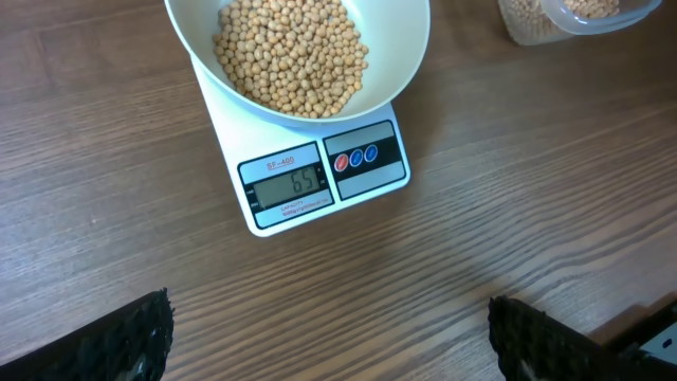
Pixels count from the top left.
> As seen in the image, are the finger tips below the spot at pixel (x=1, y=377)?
no
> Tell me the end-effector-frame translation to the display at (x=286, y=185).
left by 4.3 centimetres, down by 4.7 centimetres and forward by 18.4 centimetres
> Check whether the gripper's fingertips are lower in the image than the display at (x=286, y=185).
yes
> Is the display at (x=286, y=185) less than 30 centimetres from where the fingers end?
yes
